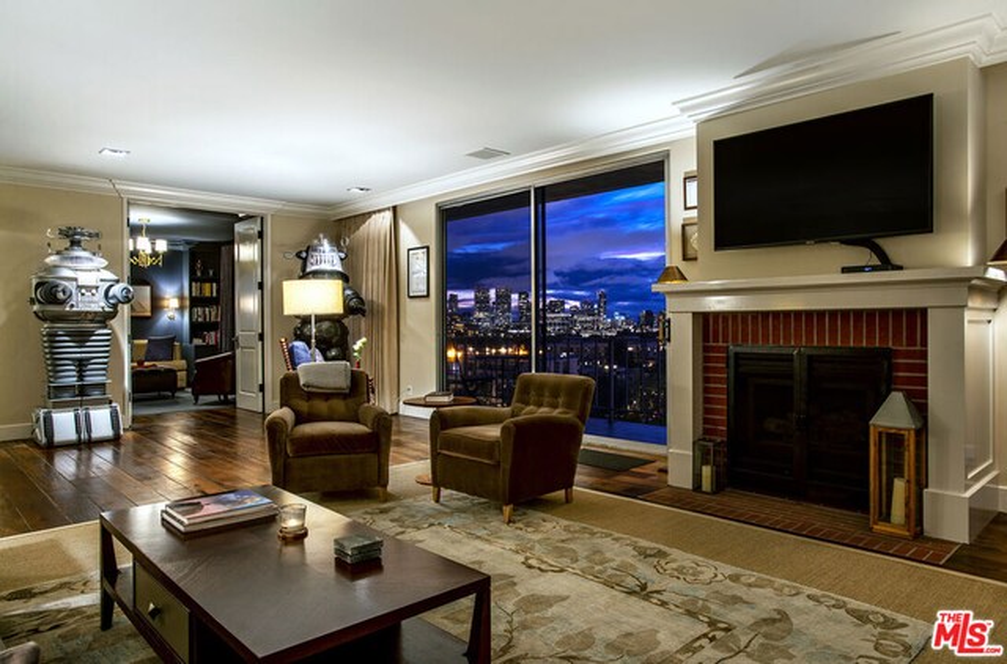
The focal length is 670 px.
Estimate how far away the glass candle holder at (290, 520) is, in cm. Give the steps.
Edge pixels: (292, 503), (292, 541)
Real size ≈ 12.7 cm
Size in pixels = 541 - 503 = 38 px
Depth = focal length × real size / size in pixels = 670 × 12.7 / 38 = 223.9 cm
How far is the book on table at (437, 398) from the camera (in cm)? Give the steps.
Edge pixels: (424, 398), (454, 398)
Real size ≈ 20.4 cm
Size in pixels = 454 - 424 = 30 px
Depth = focal length × real size / size in pixels = 670 × 20.4 / 30 = 455.6 cm
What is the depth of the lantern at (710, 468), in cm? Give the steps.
Edge pixels: (709, 436), (708, 493)
Real size ≈ 36.5 cm
Size in pixels = √((709 - 708)² + (493 - 436)²) = 57 px
Depth = focal length × real size / size in pixels = 670 × 36.5 / 57 = 429.0 cm
